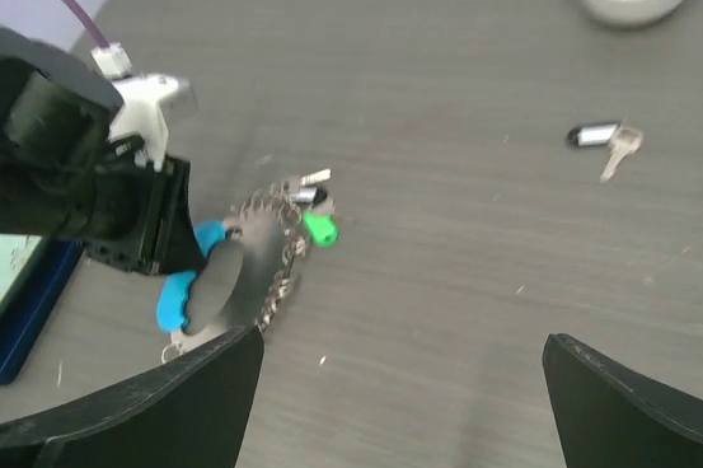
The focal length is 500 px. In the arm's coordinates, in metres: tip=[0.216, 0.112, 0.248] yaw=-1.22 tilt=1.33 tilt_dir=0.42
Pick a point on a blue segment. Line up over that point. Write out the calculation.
Blue segment: pixel (170, 310)
Going straight down, the gripper lands at: (494, 443)
Error right in the image ≈ -0.289 m
Error up in the image ≈ 0.126 m
Image right, in the arm's axes = (cos(yaw), sin(yaw)) = (cos(-1.22), sin(-1.22)) = (0.344, -0.939)
Image up, in the arm's axes = (-sin(yaw), cos(yaw)) = (0.939, 0.344)
Move = error right × image right + error up × image up = -0.289 × (0.344, -0.939) + 0.126 × (0.939, 0.344) = (0.019, 0.315) m
Goal = tip + move = (0.216, 0.112) + (0.019, 0.315) = (0.235, 0.427) m
Distance to move = √(0.019² + 0.315²) = 0.316 m
Lined up to begin with (within 0.02 m)? 0.316 ≥ 0.02, so no
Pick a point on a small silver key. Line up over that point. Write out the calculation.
Small silver key: pixel (626, 141)
Going straight down, the gripper lands at: (494, 443)
Error right in the image ≈ 0.130 m
Error up in the image ≈ 0.238 m
Image right, in the arm's axes = (cos(yaw), sin(yaw)) = (cos(-1.22), sin(-1.22)) = (0.344, -0.939)
Image up, in the arm's axes = (-sin(yaw), cos(yaw)) = (0.939, 0.344)
Move = error right × image right + error up × image up = 0.130 × (0.344, -0.939) + 0.238 × (0.939, 0.344) = (0.268, -0.040) m
Goal = tip + move = (0.216, 0.112) + (0.268, -0.040) = (0.484, 0.072) m
Distance to move = √(0.268² + (-0.040)²) = 0.271 m
Lined up to begin with (within 0.02 m)? 0.271 ≥ 0.02, so no
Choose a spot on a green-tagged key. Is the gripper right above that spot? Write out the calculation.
Green-tagged key: pixel (323, 230)
Going straight down, the gripper lands at: (494, 443)
Error right in the image ≈ -0.141 m
Error up in the image ≈ 0.191 m
Image right, in the arm's axes = (cos(yaw), sin(yaw)) = (cos(-1.22), sin(-1.22)) = (0.344, -0.939)
Image up, in the arm's axes = (-sin(yaw), cos(yaw)) = (0.939, 0.344)
Move = error right × image right + error up × image up = -0.141 × (0.344, -0.939) + 0.191 × (0.939, 0.344) = (0.131, 0.198) m
Goal = tip + move = (0.216, 0.112) + (0.131, 0.198) = (0.347, 0.310) m
Distance to move = √(0.131² + 0.198²) = 0.237 m
Lined up (within 0.02 m)? 0.237 ≥ 0.02, so no
